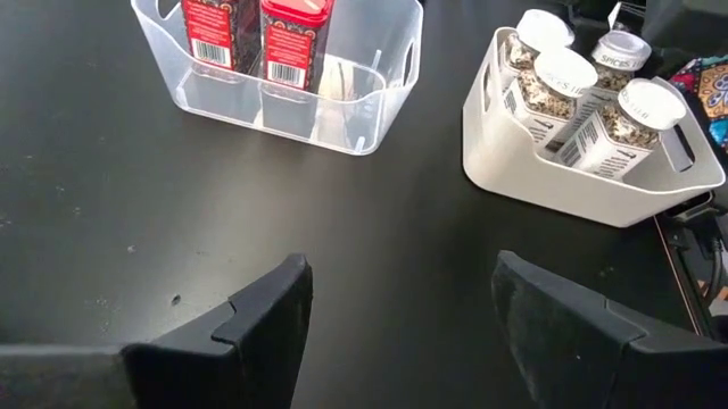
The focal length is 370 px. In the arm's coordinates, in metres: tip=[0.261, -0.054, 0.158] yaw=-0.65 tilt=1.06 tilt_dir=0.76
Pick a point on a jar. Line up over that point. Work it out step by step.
Jar: pixel (615, 140)
Spot straight below the gripper: (320, 389)
Offset right in the picture ≈ 0.210 m
Offset up in the picture ≈ 0.178 m
Picture right, in the arm's axes = (cos(yaw), sin(yaw)) = (cos(-0.65), sin(-0.65)) = (0.796, -0.605)
Picture up, in the arm's axes = (-sin(yaw), cos(yaw)) = (0.605, 0.796)
Move = offset right × picture right + offset up × picture up = 0.210 × (0.796, -0.605) + 0.178 × (0.605, 0.796) = (0.275, 0.015) m
New position = tip + move = (0.261, -0.054) + (0.275, 0.015) = (0.536, -0.039) m
Distance to move = √(0.275² + 0.015²) = 0.275 m
Lined up before the move (within 0.02 m)? 0.275 ≥ 0.02, so no
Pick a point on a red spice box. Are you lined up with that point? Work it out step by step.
Red spice box: pixel (297, 18)
Spot straight below the gripper: (320, 389)
Offset right in the picture ≈ -0.054 m
Offset up in the picture ≈ 0.219 m
Picture right, in the arm's axes = (cos(yaw), sin(yaw)) = (cos(-0.65), sin(-0.65)) = (0.796, -0.605)
Picture up, in the arm's axes = (-sin(yaw), cos(yaw)) = (0.605, 0.796)
Move = offset right × picture right + offset up × picture up = -0.054 × (0.796, -0.605) + 0.219 × (0.605, 0.796) = (0.090, 0.207) m
New position = tip + move = (0.261, -0.054) + (0.090, 0.207) = (0.351, 0.153) m
Distance to move = √(0.090² + 0.207²) = 0.226 m
Lined up (within 0.02 m)? 0.226 ≥ 0.02, so no
